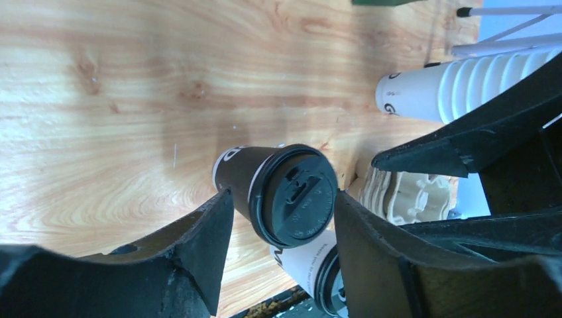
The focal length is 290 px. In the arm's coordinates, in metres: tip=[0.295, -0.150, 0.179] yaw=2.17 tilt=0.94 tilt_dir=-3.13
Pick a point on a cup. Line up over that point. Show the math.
Cup: at (280, 180)
Where the gripper would land: (178, 156)
Offset right in the picture ~ 0.038 m
Offset up in the picture ~ -0.007 m
Picture right, in the arm's axes = (cos(yaw), sin(yaw)) = (cos(2.17), sin(2.17)) = (-0.564, 0.826)
Picture up, in the arm's axes = (-sin(yaw), cos(yaw)) = (-0.826, -0.564)
Move = offset right * picture right + offset up * picture up = 0.038 * (-0.564, 0.826) + (-0.007) * (-0.826, -0.564) = (-0.016, 0.035) m
New position = tip + move = (0.295, -0.150) + (-0.016, 0.035) = (0.279, -0.115) m
Length of the move = sqrt((-0.016)**2 + 0.035**2) = 0.038 m
Lined up before moving (within 0.02 m)? 0.038 >= 0.02, so no
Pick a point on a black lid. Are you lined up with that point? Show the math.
Black lid: at (301, 185)
Where the gripper would land: (178, 156)
Offset right in the picture ~ 0.059 m
Offset up in the picture ~ -0.014 m
Picture right, in the arm's axes = (cos(yaw), sin(yaw)) = (cos(2.17), sin(2.17)) = (-0.564, 0.826)
Picture up, in the arm's axes = (-sin(yaw), cos(yaw)) = (-0.826, -0.564)
Move = offset right * picture right + offset up * picture up = 0.059 * (-0.564, 0.826) + (-0.014) * (-0.826, -0.564) = (-0.022, 0.057) m
New position = tip + move = (0.295, -0.150) + (-0.022, 0.057) = (0.273, -0.093) m
Length of the move = sqrt((-0.022)**2 + 0.057**2) = 0.061 m
Lined up (within 0.02 m)? 0.061 >= 0.02, so no
